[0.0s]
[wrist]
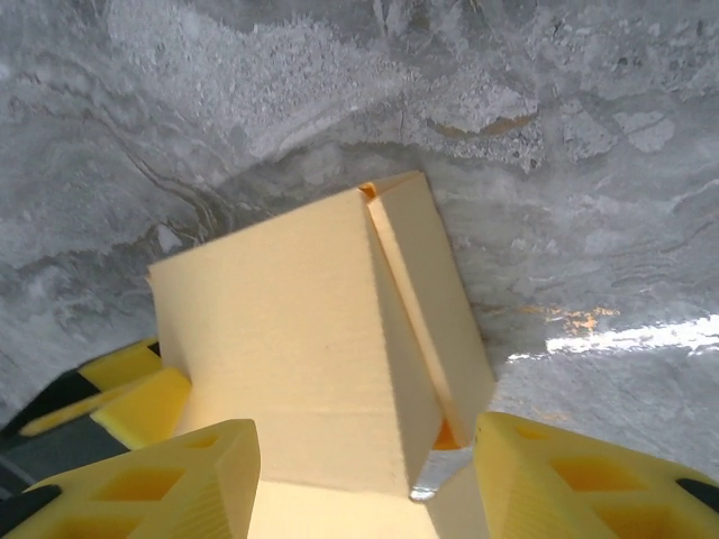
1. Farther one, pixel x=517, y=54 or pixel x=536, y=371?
pixel x=536, y=371
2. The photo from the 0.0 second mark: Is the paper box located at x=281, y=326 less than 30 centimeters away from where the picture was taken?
yes
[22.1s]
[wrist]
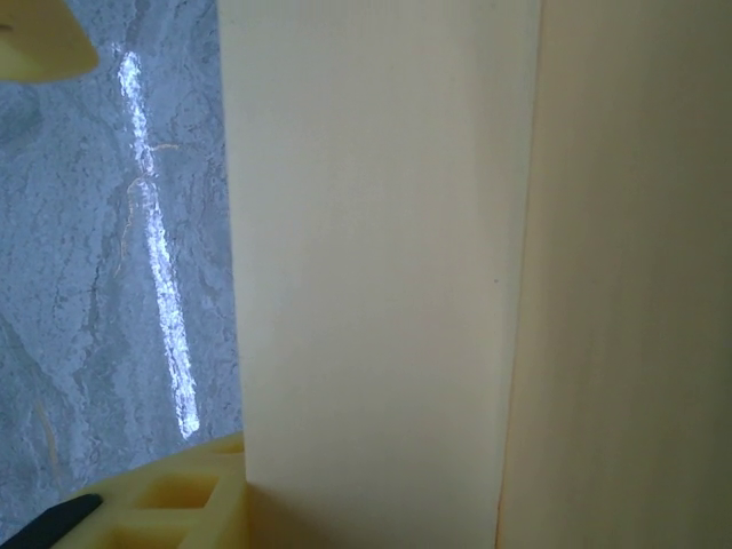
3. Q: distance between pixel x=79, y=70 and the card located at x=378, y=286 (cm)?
5.1
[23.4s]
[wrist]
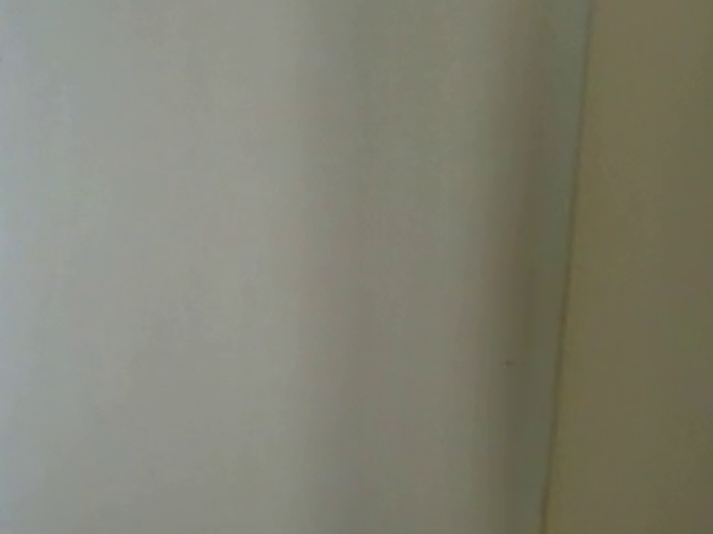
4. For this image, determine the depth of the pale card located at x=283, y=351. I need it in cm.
5.6
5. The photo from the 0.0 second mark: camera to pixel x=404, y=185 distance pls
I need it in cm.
15.8
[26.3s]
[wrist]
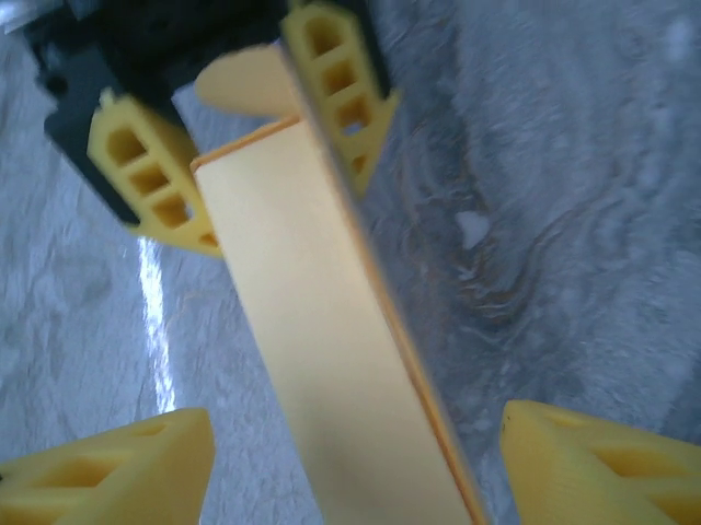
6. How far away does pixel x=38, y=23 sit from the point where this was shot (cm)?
12.0
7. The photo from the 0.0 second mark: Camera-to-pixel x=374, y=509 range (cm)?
14.5
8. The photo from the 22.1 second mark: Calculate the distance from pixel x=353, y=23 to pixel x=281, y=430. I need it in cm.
5.4
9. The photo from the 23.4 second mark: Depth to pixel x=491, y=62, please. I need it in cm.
5.5
